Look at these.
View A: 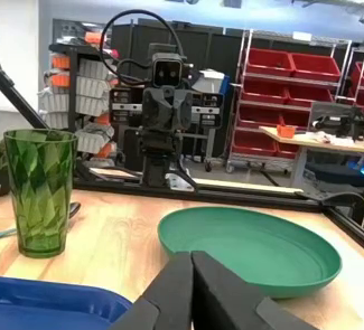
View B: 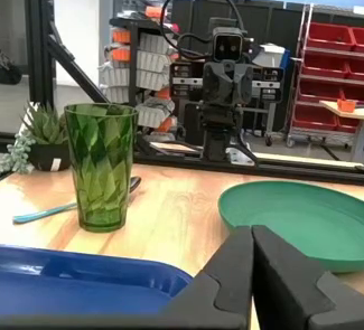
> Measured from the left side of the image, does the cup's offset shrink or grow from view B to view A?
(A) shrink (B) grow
A
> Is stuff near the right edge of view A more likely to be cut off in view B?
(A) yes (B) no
A
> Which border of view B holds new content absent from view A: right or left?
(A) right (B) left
B
